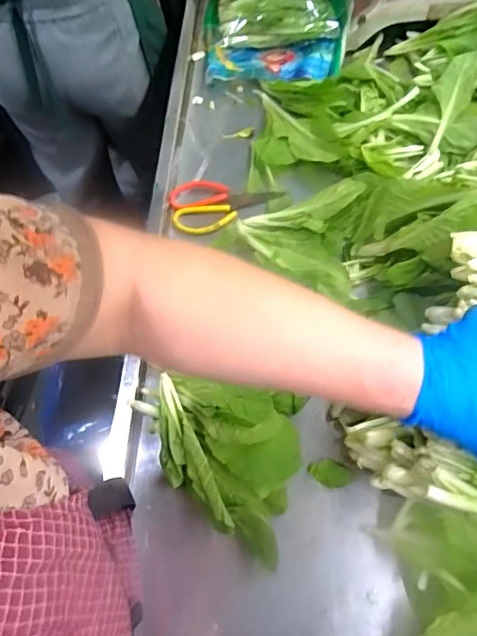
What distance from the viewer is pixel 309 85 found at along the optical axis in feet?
2.39

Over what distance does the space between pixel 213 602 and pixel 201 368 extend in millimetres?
302

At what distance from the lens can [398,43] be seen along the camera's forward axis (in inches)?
31.39

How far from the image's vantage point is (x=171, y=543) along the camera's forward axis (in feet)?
1.76

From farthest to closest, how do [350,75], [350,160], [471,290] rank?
[350,75], [350,160], [471,290]

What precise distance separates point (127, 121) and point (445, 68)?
557 mm

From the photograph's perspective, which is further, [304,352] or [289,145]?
[289,145]

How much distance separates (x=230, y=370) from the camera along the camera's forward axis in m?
0.34

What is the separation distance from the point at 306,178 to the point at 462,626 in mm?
553

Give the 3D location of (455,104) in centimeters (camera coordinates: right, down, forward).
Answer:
(30.1, -29.7, 67.4)

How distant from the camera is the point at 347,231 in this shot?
2.091 ft

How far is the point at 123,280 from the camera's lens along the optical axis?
1.003 feet

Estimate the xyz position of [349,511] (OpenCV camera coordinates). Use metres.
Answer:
(0.120, 0.205, 0.541)

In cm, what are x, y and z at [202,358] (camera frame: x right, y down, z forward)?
(-2.3, 2.6, 33.5)

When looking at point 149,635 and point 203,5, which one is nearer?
point 149,635

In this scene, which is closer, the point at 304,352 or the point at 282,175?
the point at 304,352

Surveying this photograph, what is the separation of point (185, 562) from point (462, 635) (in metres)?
0.26

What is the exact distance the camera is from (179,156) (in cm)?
71.4

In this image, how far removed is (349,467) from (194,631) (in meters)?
0.22

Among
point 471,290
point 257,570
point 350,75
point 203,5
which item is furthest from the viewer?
point 203,5

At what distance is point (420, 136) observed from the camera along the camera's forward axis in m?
0.69

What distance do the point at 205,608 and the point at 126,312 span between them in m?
0.35

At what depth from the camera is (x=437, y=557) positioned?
0.47 metres
